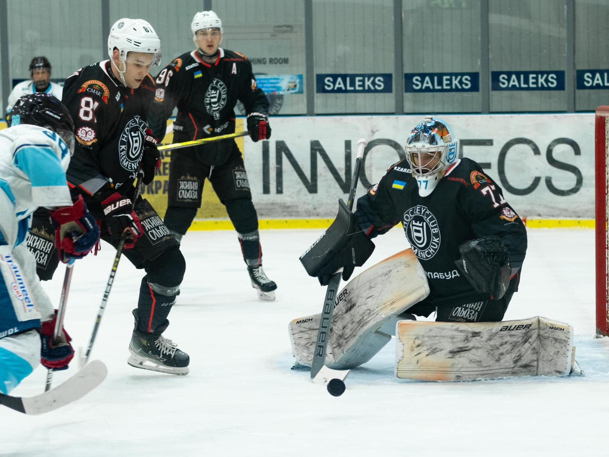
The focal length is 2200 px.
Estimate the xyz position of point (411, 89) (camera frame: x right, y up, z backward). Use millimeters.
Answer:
(931, 1202, -19052)

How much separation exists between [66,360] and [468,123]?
11.2 metres

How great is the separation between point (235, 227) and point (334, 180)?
5.83 meters

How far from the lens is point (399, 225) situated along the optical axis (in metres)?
18.2

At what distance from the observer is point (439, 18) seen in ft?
62.5

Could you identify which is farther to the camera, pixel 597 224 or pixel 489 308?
pixel 597 224

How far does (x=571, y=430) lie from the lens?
6.43 m

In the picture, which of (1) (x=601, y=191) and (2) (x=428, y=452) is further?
(1) (x=601, y=191)

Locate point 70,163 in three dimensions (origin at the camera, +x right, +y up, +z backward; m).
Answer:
(-0.83, 0.23, -7.81)

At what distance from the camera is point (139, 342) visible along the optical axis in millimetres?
8108

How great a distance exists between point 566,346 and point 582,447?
1619 millimetres

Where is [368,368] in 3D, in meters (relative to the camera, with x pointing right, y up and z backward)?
(0.24, -0.52, -8.20)

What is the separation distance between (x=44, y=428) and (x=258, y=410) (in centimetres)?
74

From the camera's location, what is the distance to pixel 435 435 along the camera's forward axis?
635 cm

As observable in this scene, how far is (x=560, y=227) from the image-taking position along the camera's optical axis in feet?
55.7

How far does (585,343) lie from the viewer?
29.7 feet

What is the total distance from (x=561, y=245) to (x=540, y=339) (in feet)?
23.6

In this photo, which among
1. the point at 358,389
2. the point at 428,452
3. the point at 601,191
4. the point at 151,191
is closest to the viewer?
the point at 428,452

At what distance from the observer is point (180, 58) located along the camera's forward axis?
12012 millimetres

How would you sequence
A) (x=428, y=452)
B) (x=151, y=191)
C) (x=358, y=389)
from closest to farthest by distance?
1. (x=428, y=452)
2. (x=358, y=389)
3. (x=151, y=191)

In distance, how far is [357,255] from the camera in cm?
809

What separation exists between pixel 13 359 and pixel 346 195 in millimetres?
12163
